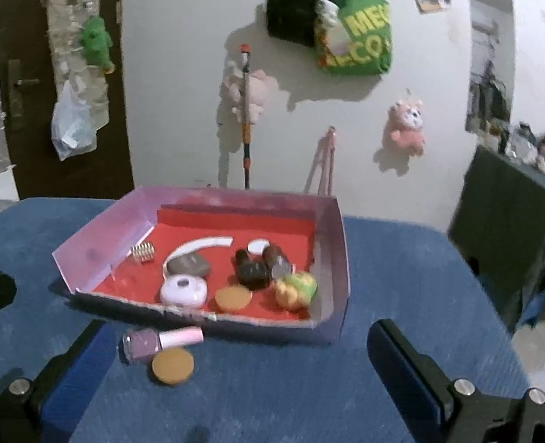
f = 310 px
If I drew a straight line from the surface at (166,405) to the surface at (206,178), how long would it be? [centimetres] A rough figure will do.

144

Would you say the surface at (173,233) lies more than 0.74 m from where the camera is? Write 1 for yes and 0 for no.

0

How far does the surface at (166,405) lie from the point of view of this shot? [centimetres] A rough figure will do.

21

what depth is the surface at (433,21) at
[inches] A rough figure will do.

42

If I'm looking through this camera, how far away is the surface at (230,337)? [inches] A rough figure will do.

11

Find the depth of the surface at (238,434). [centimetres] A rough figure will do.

19

